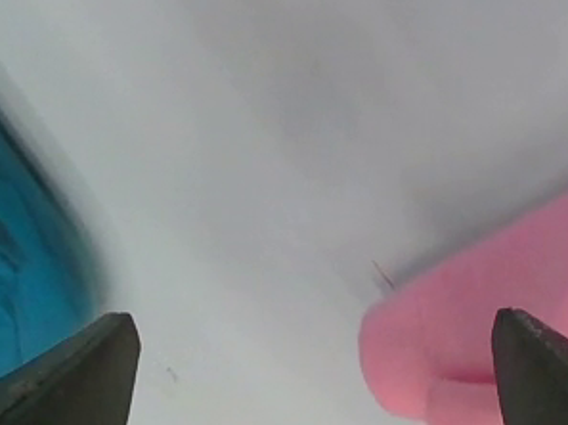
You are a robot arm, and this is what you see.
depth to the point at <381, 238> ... 215 mm
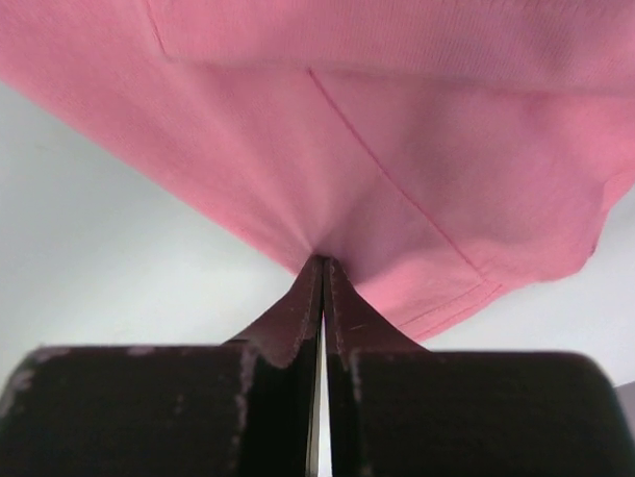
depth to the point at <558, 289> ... 162 mm
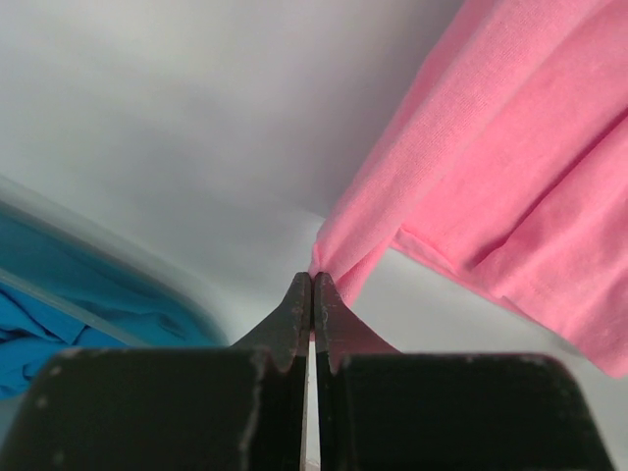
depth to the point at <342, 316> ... 101 mm
